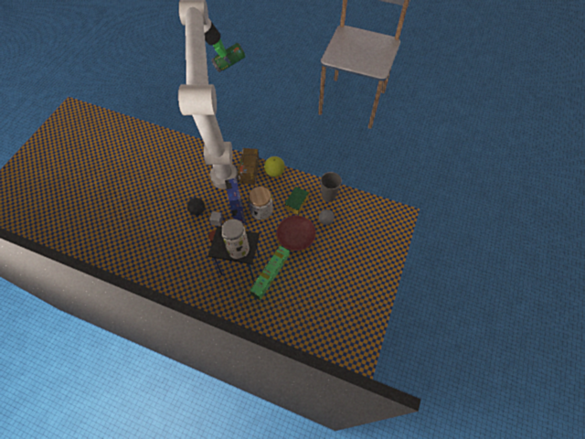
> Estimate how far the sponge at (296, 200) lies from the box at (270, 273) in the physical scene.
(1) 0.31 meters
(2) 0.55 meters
(1)
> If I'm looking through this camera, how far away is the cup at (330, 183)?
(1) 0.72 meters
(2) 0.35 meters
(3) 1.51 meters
(3)
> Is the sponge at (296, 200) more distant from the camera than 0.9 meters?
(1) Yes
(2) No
(1)
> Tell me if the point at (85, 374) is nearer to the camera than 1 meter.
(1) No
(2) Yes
(1)
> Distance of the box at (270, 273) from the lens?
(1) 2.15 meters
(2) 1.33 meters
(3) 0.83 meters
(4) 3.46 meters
(2)
